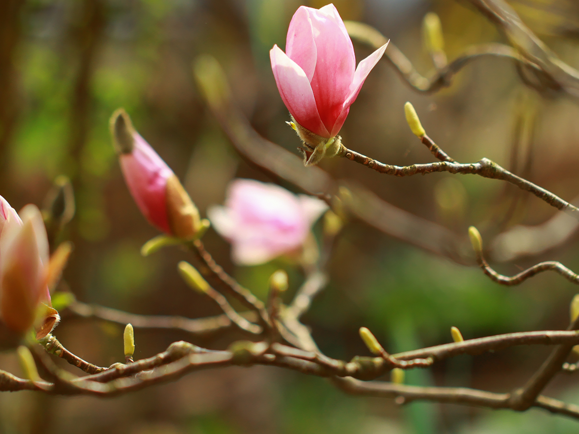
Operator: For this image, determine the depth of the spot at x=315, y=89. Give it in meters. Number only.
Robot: 0.381
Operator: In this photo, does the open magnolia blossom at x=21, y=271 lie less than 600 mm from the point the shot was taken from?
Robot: Yep.
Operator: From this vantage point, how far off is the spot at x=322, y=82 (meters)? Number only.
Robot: 0.379
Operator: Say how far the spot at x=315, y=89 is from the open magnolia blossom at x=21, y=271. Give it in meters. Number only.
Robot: 0.192
